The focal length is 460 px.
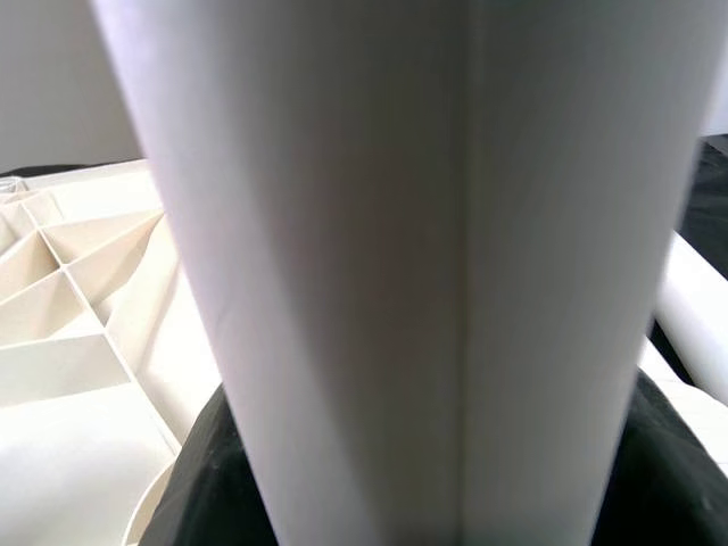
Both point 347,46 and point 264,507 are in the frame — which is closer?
point 347,46

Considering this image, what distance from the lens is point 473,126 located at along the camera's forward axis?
0.038 meters

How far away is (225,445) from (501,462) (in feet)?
0.122

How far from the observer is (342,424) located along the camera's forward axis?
54 mm

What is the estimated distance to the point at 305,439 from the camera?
0.057 m

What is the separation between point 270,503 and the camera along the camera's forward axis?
6.6 cm

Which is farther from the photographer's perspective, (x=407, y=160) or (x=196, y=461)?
(x=196, y=461)

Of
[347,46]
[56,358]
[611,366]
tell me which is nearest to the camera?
[347,46]

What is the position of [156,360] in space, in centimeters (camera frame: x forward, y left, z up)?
(24.4, 11.1, -5.0)

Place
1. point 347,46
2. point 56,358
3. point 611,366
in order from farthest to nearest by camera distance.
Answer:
1. point 56,358
2. point 611,366
3. point 347,46

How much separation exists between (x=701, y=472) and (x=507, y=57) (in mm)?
58

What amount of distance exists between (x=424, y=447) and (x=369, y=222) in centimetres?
2.9

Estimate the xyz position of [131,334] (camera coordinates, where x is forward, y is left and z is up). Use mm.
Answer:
(249, 127, -37)

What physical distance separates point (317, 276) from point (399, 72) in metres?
0.020

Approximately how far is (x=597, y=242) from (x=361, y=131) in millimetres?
27

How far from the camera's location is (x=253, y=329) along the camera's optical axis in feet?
0.174

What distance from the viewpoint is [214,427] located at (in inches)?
2.59

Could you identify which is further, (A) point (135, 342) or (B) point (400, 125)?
(A) point (135, 342)

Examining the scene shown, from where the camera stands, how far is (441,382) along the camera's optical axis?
0.050 m

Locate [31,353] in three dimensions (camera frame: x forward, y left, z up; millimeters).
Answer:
(233, 170, -44)

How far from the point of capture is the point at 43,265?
0.327m

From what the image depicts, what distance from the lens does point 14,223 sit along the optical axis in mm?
381

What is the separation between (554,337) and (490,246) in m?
0.015
